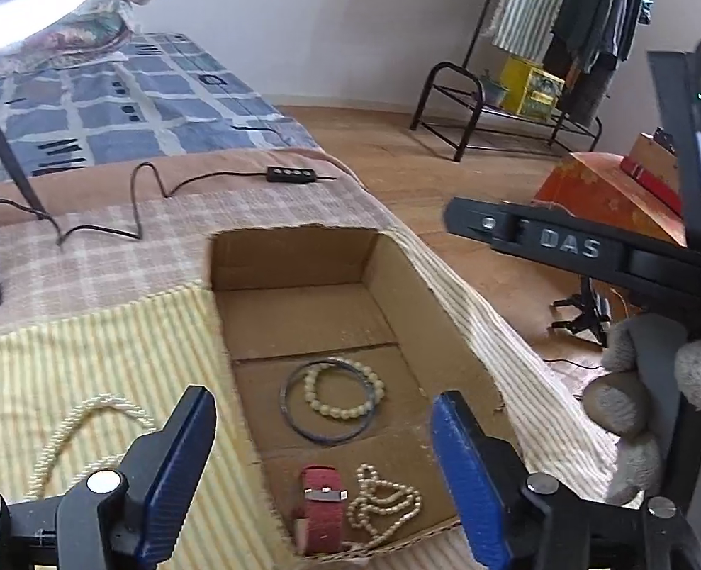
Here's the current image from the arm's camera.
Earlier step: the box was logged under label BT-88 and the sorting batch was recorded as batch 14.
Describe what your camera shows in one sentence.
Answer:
A gripper with blue-padded jaws is held over an open cardboard box containing jewelry and a red-strapped item, on striped and checked cloth in a room with a bed and a clothes rack.
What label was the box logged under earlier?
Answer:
Label BT-88
From the viewpoint of this shot, is the point at (257, 64) under 80 centimeters away? Reply YES or NO.
Answer:
NO
The point at (652, 127) or the open cardboard box at (415, 330): which one is farther away from the camera?
Answer:
Comparing the open cardboard box at (415, 330) and the point at (652, 127), the more distant object is the point at (652, 127).
From the viewpoint of this shot, is the point at (267, 437) under 50 centimeters away? Reply YES or NO.
Answer:
YES
Tell me the distance from the camera to the red watch at (322, 508). [cm]
Answer:
The distance between the lens and the red watch at (322, 508) is 19.8 centimeters.
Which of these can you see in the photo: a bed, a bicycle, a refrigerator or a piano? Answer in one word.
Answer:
Bed
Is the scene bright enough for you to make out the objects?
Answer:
Yes, the room is well lit and the objects are easy to make out.
